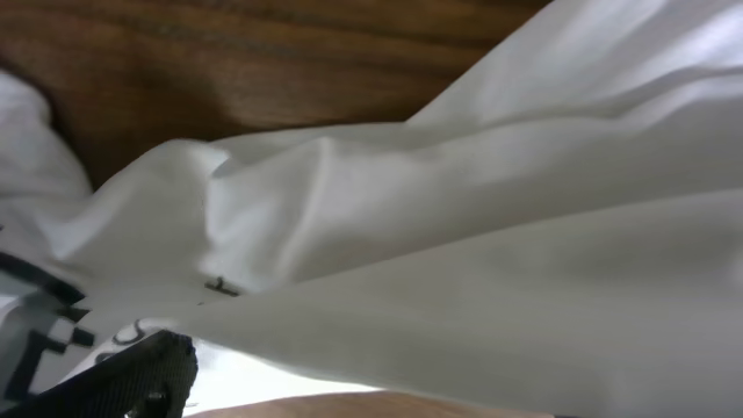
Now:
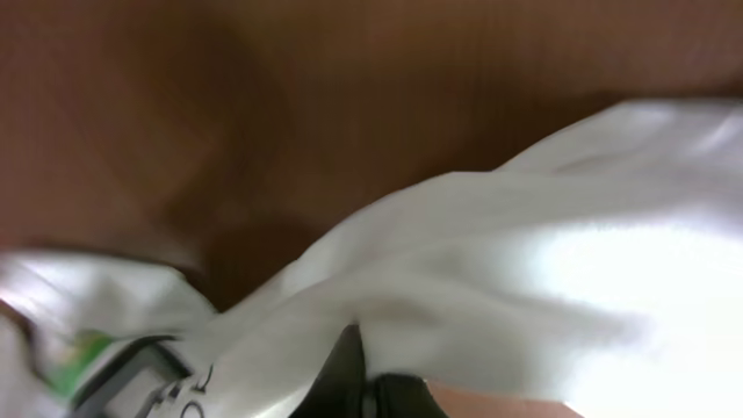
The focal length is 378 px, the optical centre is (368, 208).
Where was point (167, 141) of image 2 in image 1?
out of view
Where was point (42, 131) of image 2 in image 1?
out of view
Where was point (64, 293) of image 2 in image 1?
out of view
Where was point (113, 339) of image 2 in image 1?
out of view
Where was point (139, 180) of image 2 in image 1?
out of view
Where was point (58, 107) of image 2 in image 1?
out of view
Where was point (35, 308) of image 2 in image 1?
out of view
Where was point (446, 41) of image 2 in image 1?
out of view
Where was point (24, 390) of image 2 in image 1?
out of view
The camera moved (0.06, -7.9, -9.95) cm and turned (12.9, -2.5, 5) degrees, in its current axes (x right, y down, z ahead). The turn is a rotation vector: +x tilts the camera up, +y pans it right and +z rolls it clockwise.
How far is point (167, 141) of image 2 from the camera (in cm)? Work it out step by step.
In image 1: out of view, so can't triangulate
Depth ≈ 25.1 cm
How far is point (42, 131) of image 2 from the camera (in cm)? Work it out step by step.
In image 1: out of view, so can't triangulate
Depth ≈ 29.0 cm
